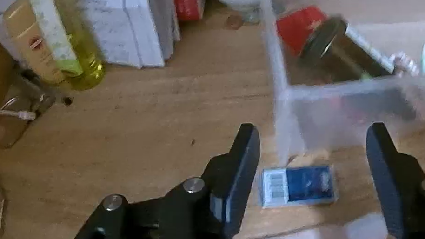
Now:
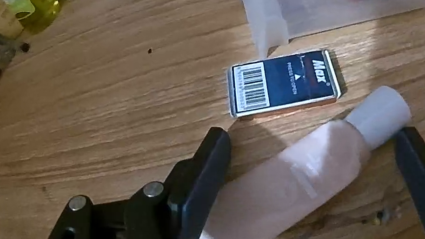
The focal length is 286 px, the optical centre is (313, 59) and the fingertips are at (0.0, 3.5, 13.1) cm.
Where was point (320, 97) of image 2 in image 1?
[323, 198]
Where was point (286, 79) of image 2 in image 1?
[301, 185]
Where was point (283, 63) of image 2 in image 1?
[300, 173]
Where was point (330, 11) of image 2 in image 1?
[337, 134]
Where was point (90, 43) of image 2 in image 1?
[133, 120]
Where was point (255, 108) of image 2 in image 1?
[277, 202]
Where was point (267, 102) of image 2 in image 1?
[286, 199]
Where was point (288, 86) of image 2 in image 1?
[302, 190]
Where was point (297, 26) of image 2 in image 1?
[312, 146]
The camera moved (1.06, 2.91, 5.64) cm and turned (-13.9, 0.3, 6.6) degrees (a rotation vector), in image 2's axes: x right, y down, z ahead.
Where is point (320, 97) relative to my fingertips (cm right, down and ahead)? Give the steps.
Match in image 1: (323, 198)
Lens distortion: too large to triangulate
Estimated depth ≈ 13.0 cm
Right of the camera = (x − centre x) × depth / focal length = (320 − 313) × 13.0 / 286 = 0.3 cm
Down from the camera = (y − centre y) × depth / focal length = (97 − 59) × 13.0 / 286 = 1.7 cm
From the fingertips = (right, down, depth) − fingertips = (0.3, 1.7, 13.0) − (0.0, 3.5, 13.1) = (0.3, -1.8, -0.1) cm
Between the fingers? maybe
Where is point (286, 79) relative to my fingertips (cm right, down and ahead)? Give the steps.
Match in image 1: (301, 185)
Lens distortion: too large to triangulate
Estimated depth ≈ 13.5 cm
Right of the camera = (x − centre x) × depth / focal length = (286 − 313) × 13.5 / 286 = -1.3 cm
Down from the camera = (y − centre y) × depth / focal length = (79 − 59) × 13.5 / 286 = 0.9 cm
From the fingertips = (right, down, depth) − fingertips = (-1.3, 0.9, 13.5) − (0.0, 3.5, 13.1) = (-1.3, -2.6, 0.4) cm
Between the fingers? no
